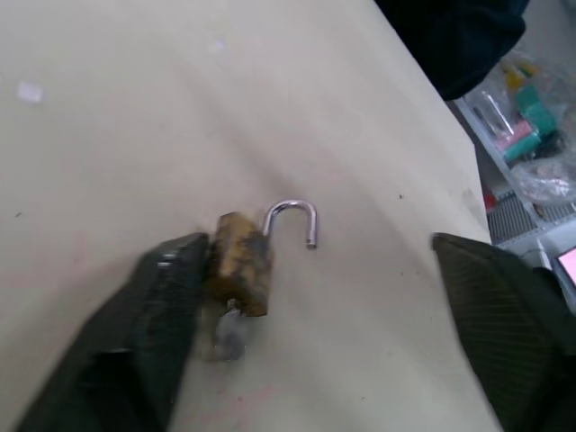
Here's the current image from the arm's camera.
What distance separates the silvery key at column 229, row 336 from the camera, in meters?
0.092 meters.

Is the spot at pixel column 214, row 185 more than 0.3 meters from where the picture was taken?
No.

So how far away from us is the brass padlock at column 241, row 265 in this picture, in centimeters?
9.5 centimeters.

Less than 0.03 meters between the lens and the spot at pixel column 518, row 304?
No.

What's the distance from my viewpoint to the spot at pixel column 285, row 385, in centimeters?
10.1 centimeters.

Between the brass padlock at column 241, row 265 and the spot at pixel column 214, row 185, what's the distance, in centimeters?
3.6 centimeters.

